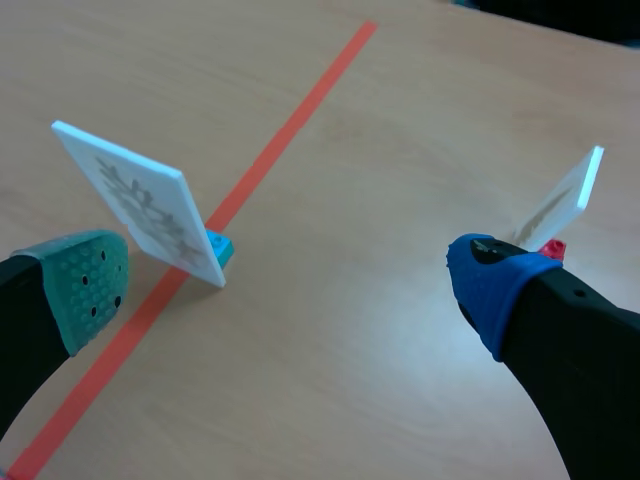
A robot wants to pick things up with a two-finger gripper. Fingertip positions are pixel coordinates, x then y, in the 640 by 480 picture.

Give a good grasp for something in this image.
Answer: [[113, 215], [142, 145]]

